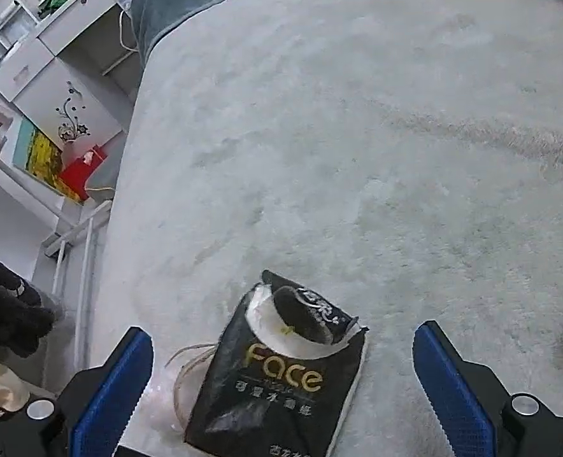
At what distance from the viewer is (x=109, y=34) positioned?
4.642ft

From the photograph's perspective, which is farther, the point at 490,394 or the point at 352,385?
the point at 352,385

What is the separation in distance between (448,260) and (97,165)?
157.3 cm

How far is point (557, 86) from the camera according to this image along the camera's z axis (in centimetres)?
18.5

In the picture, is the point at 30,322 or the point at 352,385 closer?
the point at 352,385

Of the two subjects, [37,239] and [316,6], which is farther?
[37,239]

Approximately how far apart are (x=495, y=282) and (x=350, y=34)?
280mm

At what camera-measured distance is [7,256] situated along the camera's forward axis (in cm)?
109.8

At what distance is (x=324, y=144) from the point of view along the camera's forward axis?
256mm

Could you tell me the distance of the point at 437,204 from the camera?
185 mm

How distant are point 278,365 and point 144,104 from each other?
1.551ft

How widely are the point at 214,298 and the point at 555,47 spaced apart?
0.286m

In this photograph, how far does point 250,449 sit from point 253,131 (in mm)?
243

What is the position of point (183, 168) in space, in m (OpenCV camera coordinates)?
(-0.086, -0.052, 0.333)

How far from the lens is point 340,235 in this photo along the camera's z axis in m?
0.205

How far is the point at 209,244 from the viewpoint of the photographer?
0.254 m

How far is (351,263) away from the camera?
7.54 inches

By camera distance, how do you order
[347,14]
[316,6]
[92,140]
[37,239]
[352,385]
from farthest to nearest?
1. [92,140]
2. [37,239]
3. [316,6]
4. [347,14]
5. [352,385]

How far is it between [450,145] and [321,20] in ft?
0.867

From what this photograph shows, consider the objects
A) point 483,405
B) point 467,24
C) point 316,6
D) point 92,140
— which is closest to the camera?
point 483,405

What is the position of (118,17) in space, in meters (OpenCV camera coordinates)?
(-0.677, -0.872, 1.347)

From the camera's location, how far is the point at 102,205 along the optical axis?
1271 mm

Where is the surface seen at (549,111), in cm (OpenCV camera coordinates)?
(15.4, -6.6, 17.8)
